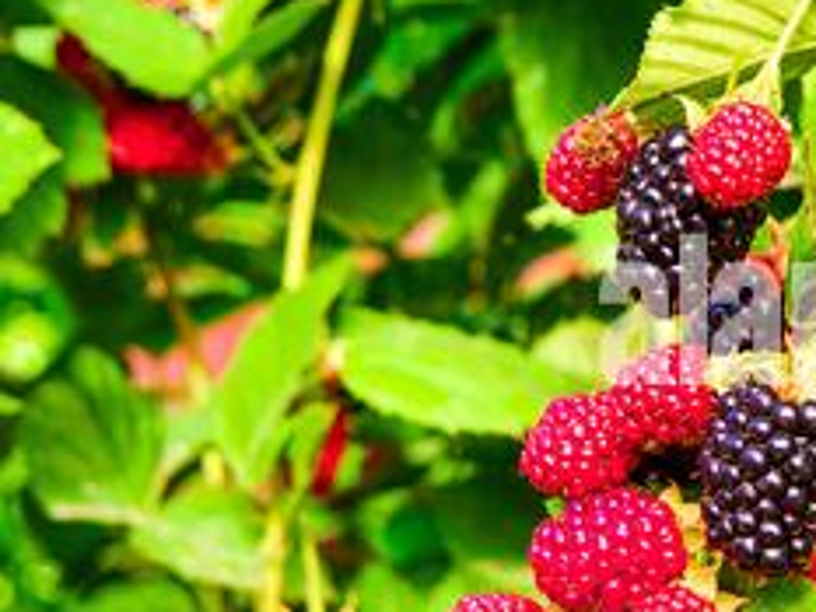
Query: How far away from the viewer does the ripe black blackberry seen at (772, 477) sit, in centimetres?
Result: about 41.4 centimetres
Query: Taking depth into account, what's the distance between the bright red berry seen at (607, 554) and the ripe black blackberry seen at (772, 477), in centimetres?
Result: about 2.5 centimetres
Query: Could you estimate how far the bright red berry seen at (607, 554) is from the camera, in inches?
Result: about 16.6 inches
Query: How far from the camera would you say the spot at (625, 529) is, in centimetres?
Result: about 42.4 centimetres
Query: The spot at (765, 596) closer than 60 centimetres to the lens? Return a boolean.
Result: true
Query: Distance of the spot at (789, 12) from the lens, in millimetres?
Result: about 459 millimetres
